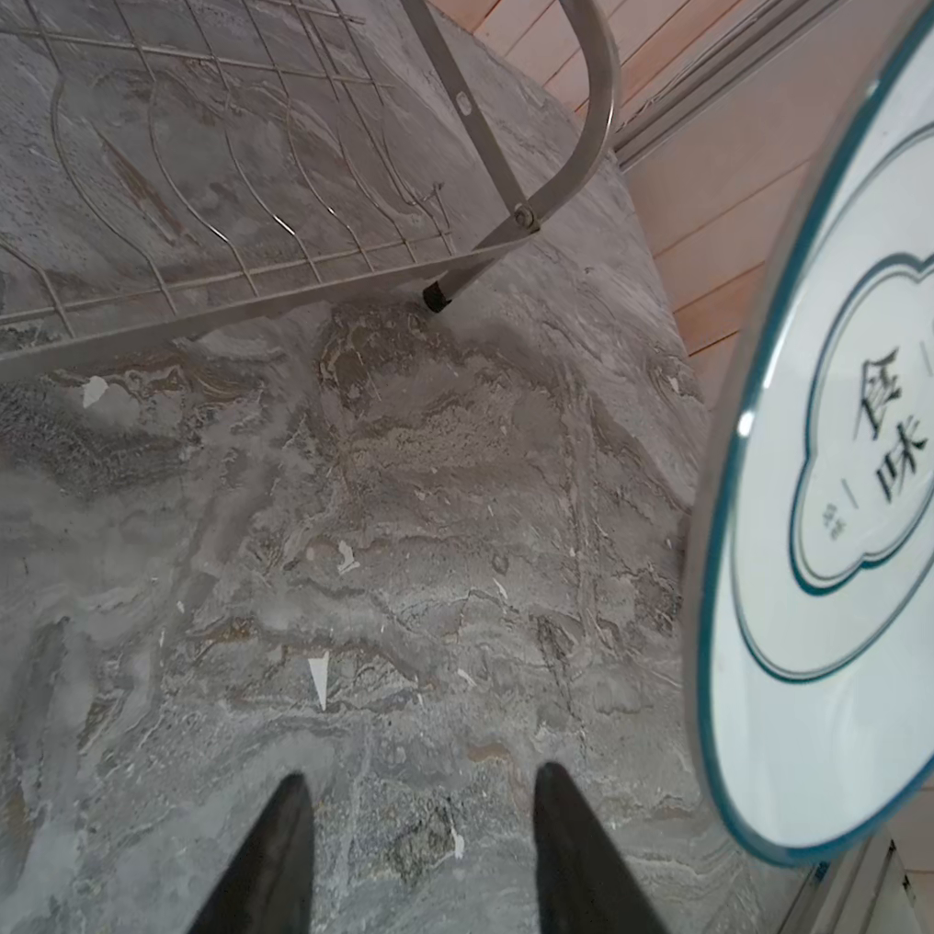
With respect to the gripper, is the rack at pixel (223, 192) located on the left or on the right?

left

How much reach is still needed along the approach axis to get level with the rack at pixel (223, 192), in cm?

24.8

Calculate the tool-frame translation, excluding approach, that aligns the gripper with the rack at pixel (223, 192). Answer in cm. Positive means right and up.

[-9.5, 5.6]

